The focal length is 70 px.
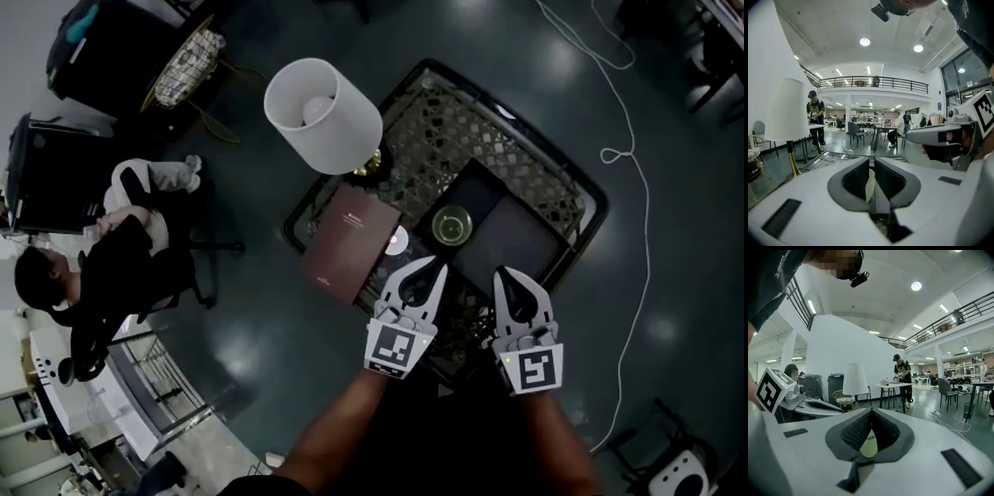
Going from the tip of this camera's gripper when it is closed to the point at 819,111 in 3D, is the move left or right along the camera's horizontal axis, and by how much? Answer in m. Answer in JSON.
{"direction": "left", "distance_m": 1.308}

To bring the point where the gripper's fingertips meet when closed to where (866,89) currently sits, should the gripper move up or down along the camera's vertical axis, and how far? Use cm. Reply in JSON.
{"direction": "up", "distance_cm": 193.9}

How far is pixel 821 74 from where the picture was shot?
5.619 meters

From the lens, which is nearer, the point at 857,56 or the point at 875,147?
the point at 875,147

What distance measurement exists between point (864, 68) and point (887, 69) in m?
2.439

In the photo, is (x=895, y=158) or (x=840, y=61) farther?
(x=840, y=61)

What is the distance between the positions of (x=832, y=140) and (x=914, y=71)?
6.598m

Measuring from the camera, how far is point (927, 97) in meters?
3.834

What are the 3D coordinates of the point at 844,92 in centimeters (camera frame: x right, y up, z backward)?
(-158.5, 184.8, -397.6)

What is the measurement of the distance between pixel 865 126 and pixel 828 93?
3.187 meters

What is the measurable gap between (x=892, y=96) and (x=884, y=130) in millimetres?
2177

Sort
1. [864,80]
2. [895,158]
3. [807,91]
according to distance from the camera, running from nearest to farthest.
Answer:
1. [895,158]
2. [807,91]
3. [864,80]

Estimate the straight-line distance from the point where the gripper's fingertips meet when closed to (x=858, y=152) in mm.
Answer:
1968

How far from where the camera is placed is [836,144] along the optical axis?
93.14 inches

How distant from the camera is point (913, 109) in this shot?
6353 mm

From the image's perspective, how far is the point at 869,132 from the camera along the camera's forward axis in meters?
3.991

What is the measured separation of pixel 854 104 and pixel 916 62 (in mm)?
5247

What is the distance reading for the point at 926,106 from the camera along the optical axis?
4.321 m

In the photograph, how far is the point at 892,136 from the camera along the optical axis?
2.232 meters

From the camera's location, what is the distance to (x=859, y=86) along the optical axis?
14.912ft

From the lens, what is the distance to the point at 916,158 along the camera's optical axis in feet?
5.574

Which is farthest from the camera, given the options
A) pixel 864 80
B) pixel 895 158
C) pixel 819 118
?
pixel 864 80

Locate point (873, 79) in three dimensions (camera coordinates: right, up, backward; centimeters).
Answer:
(16.9, 278.1, -421.8)

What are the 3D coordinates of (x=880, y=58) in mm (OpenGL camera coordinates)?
(644, 4202, -3801)

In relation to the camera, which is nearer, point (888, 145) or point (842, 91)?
point (888, 145)

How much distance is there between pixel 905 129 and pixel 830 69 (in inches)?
298.13

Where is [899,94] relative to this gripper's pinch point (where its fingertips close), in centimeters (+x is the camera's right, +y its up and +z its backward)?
(162.0, 171.4, -378.0)
